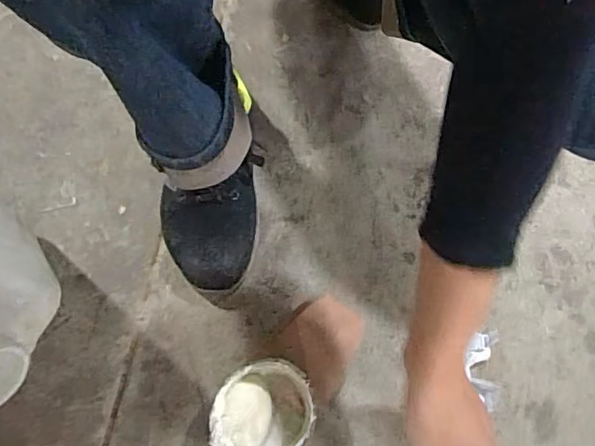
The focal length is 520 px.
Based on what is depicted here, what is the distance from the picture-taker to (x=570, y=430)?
47.2 cm

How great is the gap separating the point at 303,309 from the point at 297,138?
0.19 metres

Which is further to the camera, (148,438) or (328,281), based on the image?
(328,281)

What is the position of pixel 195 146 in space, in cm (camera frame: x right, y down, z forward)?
(-6.7, -5.2, 35.0)

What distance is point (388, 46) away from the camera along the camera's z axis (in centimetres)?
61.6

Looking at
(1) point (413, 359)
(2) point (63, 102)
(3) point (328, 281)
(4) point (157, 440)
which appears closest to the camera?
(1) point (413, 359)

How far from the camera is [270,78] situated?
600mm

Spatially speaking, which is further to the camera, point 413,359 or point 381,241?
point 381,241

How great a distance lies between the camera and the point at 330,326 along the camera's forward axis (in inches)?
19.83

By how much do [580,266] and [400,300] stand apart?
0.663ft

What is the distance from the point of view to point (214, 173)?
0.39 meters

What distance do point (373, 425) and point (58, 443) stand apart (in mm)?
274

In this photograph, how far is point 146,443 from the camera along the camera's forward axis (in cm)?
47.1

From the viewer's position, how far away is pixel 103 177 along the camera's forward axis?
561mm

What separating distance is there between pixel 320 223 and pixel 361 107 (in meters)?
0.15

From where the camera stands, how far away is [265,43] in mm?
615

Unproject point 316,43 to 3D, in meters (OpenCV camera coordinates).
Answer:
(0.023, -0.220, 0.616)

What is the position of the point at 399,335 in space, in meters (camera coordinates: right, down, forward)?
(0.099, 0.107, 0.499)

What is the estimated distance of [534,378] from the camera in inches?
19.28

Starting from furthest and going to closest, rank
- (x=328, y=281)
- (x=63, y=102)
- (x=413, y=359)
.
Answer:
(x=63, y=102), (x=328, y=281), (x=413, y=359)

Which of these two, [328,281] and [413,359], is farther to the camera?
[328,281]

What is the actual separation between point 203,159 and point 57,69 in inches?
13.31

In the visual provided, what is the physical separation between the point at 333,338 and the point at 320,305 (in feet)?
0.11
